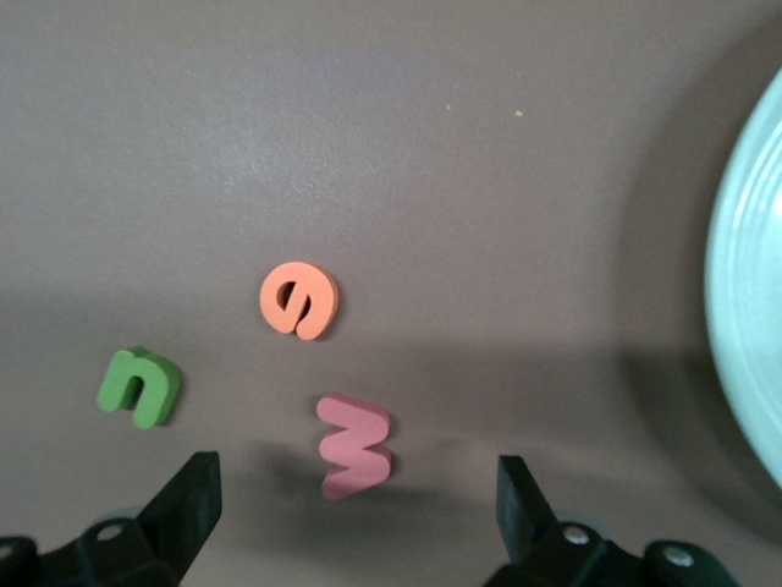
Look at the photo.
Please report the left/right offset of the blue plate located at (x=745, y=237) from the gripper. 115 millimeters to the right, approximately.
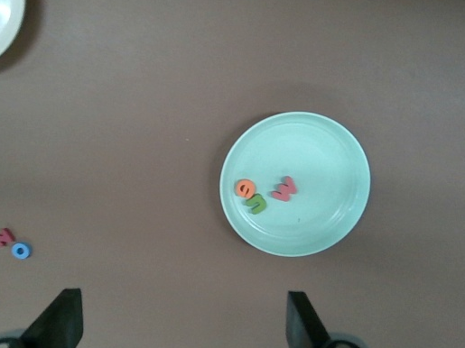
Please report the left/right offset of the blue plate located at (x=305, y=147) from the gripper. 142 millimeters to the right, approximately.
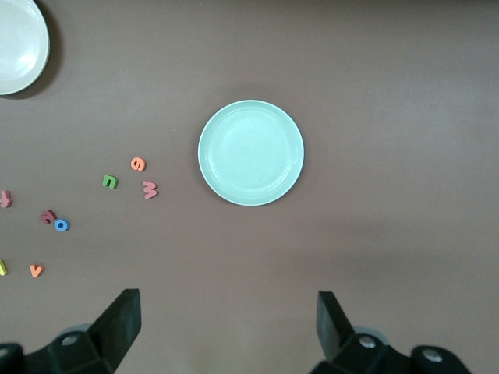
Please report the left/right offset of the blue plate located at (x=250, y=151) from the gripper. 13 millimeters to the right, approximately.
